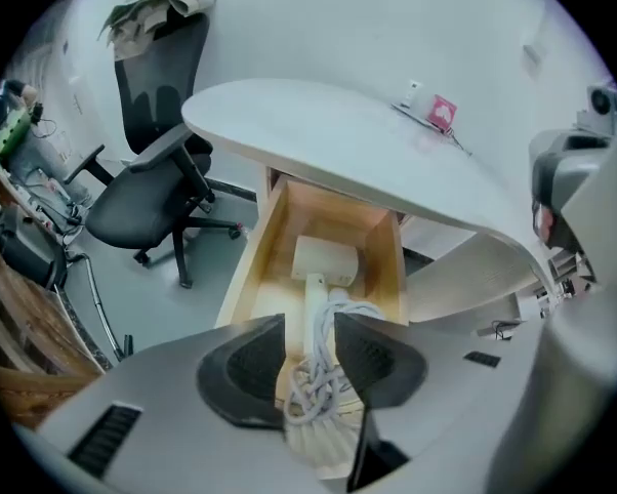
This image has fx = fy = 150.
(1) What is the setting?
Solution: It is an indoor room with white walls and a grey floor, like an office or lab.
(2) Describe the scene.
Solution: A gripper's dark jaws reach toward an open wooden drawer under a white tabletop with a curved edge. Inside the drawer is a pale appliance with a bundled light-colored cord. A black office chair stands on the grey floor to the left, with other equipment and cables nearby.
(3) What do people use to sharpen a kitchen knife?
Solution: A whetstone or knife sharpener
(4) Need the closer of pixel x=358, y=378 and the dryer at x=324, y=258 to the camera.
Solution: pixel x=358, y=378
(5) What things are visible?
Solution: A white table, an open wooden drawer, a pale appliance with a cord, a black office chair, a small pink item and the gripper's jaws are in view.
